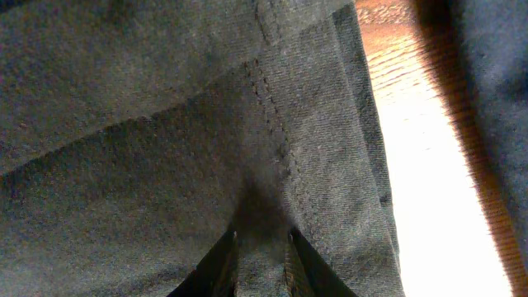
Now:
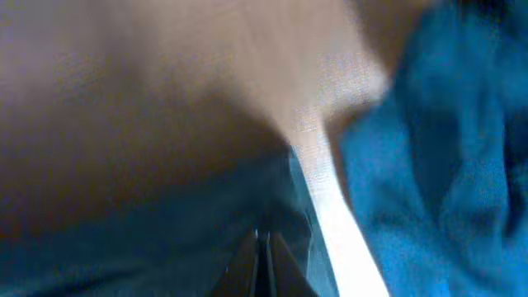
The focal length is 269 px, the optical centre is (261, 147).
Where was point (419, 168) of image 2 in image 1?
out of view
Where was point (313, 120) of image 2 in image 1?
out of view
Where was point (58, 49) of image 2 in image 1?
out of view
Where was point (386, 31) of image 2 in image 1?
out of view
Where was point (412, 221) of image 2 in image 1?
out of view
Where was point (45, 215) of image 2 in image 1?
out of view
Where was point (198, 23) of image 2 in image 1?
out of view
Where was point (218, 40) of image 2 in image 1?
out of view
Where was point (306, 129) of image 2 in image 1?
out of view
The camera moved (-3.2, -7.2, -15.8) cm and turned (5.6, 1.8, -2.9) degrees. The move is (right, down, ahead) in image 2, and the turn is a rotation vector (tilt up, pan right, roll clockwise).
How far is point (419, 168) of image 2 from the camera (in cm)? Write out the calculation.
Match in image 1: out of view, so can't triangulate
Estimated depth ≈ 20.8 cm
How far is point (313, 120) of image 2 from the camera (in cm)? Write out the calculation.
Match in image 1: out of view, so can't triangulate
Estimated depth ≈ 21.8 cm
